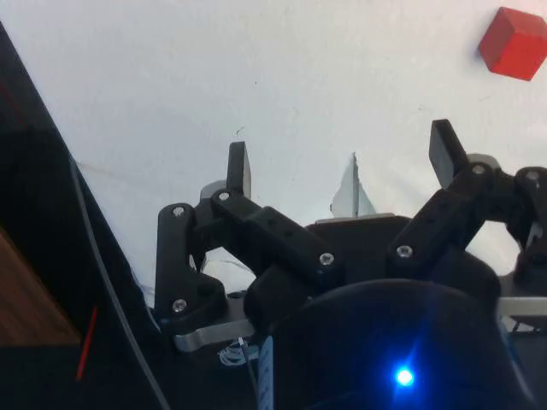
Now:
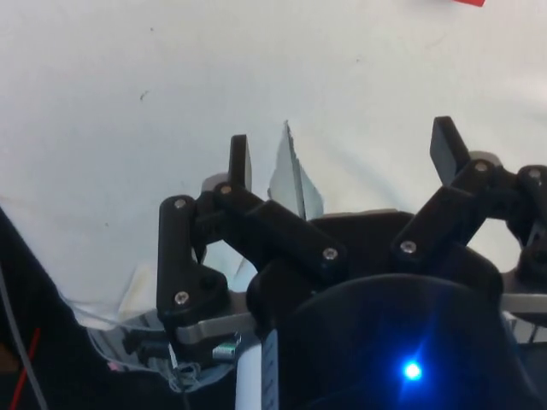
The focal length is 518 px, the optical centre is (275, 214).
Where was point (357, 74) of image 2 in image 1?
[418, 119]
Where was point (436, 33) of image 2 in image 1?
[487, 91]
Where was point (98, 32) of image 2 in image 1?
[211, 83]
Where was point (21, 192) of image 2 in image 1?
[122, 201]
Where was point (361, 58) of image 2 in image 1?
[423, 107]
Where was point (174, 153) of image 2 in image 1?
[256, 174]
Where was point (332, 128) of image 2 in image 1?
[391, 159]
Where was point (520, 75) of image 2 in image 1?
out of view
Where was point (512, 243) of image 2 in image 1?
hidden
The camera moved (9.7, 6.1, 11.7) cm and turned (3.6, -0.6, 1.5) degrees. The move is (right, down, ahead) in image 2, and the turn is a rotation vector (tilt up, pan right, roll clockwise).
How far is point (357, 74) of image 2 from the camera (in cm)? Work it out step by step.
In image 1: (418, 119)
Lens distortion: small
Without the rotation = (418, 119) rotated by (-3.6, 0.6, -1.5) degrees = (420, 148)
Parallax in y = 148 - 74 = 74 px
Pixels from centre = 148 - 214 = -66 px
Depth = (focal length * move down - pixels from centre * move ahead) / parallax = (518 * 6.1 - (-66) * 11.7) / 74 = (3159.8 - (-772.2)) / 74 = 3932 / 74 = 53.1 cm
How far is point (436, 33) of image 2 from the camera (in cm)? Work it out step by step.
In image 1: (487, 91)
Lens distortion: small
Without the rotation = (487, 91) rotated by (-3.6, 0.6, -1.5) degrees = (488, 119)
Parallax in y = 119 - 33 = 86 px
Pixels from centre = 119 - 214 = -95 px
Depth = (focal length * move down - pixels from centre * move ahead) / parallax = (518 * 6.1 - (-95) * 11.7) / 86 = (3159.8 - (-1111.5)) / 86 = 4271.3 / 86 = 49.7 cm
